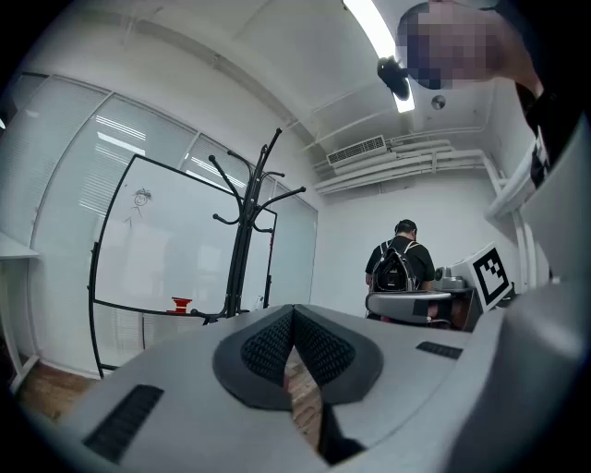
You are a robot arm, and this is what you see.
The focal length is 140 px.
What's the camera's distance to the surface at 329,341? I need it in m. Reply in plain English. The distance between the lens and the surface at 329,341 is 0.07 meters.
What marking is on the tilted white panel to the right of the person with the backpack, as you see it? a blocky black-and-white square marker
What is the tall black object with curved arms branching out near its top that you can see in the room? a coat stand
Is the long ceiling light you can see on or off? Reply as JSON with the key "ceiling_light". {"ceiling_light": "on"}
